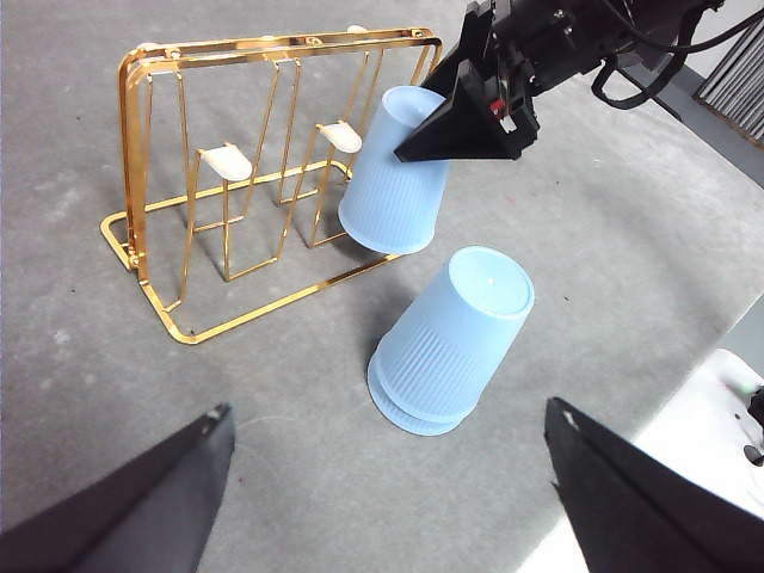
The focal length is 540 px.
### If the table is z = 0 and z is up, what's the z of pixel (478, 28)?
20.2 centimetres

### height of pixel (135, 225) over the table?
6.0 centimetres

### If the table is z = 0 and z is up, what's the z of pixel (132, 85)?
16.1 centimetres

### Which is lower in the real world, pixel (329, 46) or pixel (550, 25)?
pixel (329, 46)

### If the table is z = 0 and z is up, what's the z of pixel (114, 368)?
0.0 centimetres

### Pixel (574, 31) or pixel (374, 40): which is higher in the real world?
pixel (574, 31)

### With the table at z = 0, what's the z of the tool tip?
23.9 centimetres

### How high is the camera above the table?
34.7 centimetres

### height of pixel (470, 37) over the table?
19.3 centimetres

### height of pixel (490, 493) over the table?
0.0 centimetres

